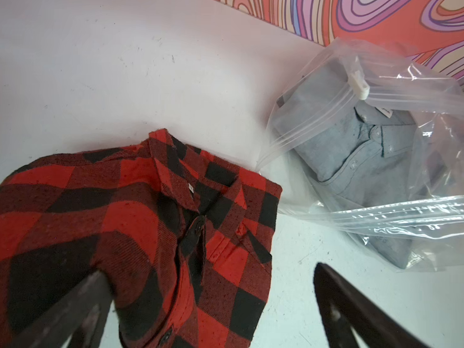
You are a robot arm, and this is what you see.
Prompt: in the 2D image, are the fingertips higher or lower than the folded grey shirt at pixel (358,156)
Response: Lower.

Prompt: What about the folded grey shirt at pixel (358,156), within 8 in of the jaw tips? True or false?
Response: False.

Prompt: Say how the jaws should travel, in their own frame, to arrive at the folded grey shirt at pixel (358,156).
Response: Right by 8.9 in, then down by 2.2 in, then forward by 8.9 in.

